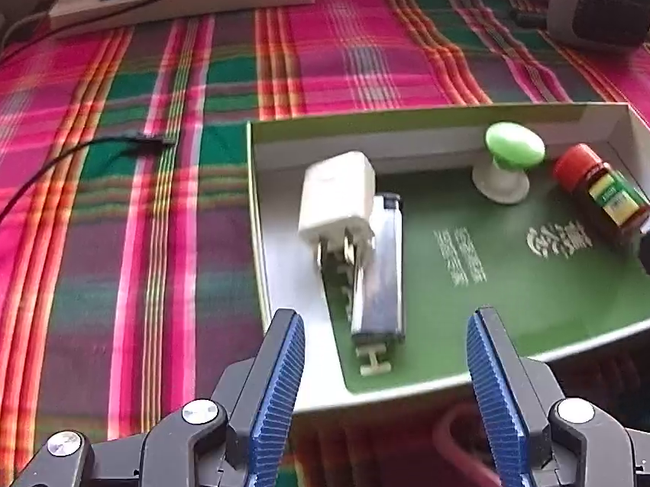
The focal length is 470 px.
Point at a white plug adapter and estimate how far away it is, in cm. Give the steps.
Pixel: (336, 193)
Edge pixels: (334, 249), (340, 154)
Apparent span = √((340 − 334)² + (249 − 154)²) = 95 px
Actual span ≈ 4.6 cm
Distance = focal length × actual span / apparent span = 470 × 4.6 / 95 = 22.8 cm
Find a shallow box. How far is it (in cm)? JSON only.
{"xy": [430, 128], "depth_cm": 25.9}
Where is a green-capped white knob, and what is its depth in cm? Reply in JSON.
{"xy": [510, 159], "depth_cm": 23.5}
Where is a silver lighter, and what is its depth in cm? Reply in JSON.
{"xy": [380, 277], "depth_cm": 20.4}
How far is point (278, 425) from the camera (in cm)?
8.5
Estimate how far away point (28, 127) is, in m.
0.26
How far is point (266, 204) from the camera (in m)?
0.24
